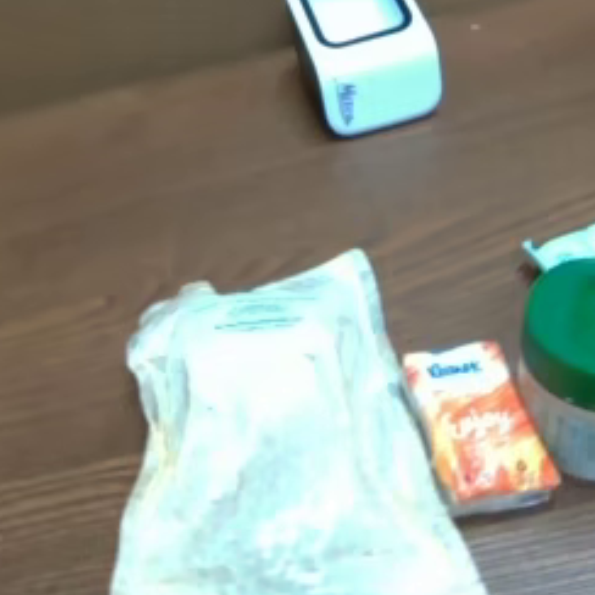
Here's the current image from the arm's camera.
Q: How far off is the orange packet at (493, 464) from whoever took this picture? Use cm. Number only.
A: 35.2
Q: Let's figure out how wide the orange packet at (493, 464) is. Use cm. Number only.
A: 4.5
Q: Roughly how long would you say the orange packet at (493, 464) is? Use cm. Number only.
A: 7.8
